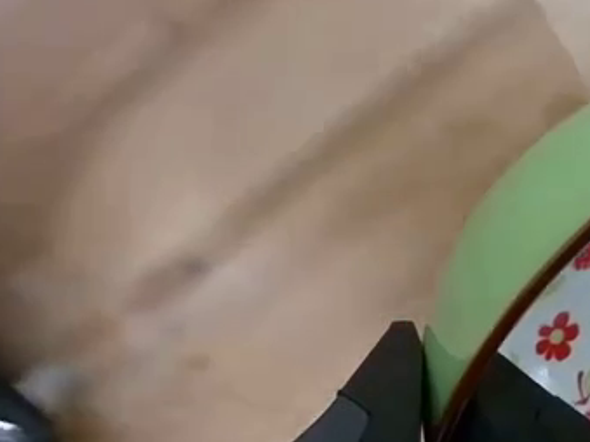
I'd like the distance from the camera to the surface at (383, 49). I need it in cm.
Roughly 14.2 cm from the viewpoint.
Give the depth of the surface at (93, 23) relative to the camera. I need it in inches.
About 5.8 in from the camera.
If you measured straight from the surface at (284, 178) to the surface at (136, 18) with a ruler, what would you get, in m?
Around 0.052 m.
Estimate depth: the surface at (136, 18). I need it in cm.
Roughly 14.6 cm.
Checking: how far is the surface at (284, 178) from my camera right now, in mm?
It's 153 mm away.
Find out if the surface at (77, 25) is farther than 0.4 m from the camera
nope
